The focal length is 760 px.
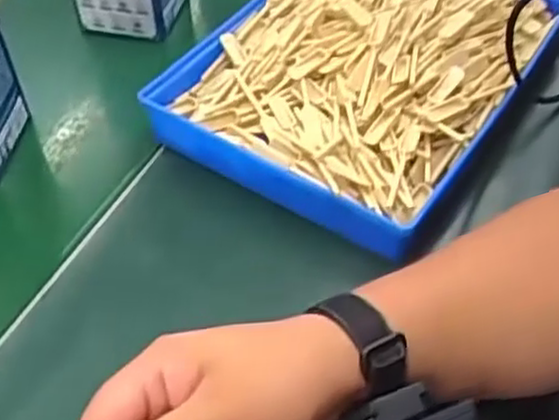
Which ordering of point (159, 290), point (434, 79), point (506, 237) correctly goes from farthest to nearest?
point (434, 79) > point (159, 290) > point (506, 237)

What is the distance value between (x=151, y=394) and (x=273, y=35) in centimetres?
34.7

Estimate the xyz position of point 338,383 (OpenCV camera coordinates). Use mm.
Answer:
(27, 80, 351)

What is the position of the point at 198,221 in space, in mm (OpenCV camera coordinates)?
(-56, 8, 525)

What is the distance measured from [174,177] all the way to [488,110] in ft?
0.771

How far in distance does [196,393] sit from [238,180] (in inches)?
9.27

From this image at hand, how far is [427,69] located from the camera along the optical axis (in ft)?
1.810

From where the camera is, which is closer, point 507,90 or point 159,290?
point 159,290

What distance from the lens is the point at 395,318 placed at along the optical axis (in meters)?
0.388

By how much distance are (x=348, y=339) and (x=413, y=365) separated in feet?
0.151

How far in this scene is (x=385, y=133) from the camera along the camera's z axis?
0.528 metres

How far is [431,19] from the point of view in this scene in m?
0.583

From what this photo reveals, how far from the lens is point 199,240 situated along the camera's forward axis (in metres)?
0.518

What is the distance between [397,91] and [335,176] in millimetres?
85

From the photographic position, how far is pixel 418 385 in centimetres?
36.7

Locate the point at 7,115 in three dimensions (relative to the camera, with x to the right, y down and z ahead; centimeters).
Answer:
(-20.0, -7.0, 56.1)

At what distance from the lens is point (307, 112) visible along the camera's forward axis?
1.819 feet

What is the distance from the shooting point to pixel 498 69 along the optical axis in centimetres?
56.4

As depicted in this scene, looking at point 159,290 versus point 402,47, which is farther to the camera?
point 402,47

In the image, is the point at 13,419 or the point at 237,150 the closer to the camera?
the point at 13,419

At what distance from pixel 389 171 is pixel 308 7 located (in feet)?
0.618

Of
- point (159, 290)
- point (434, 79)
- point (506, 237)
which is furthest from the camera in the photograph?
point (434, 79)

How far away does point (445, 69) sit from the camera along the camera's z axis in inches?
21.81
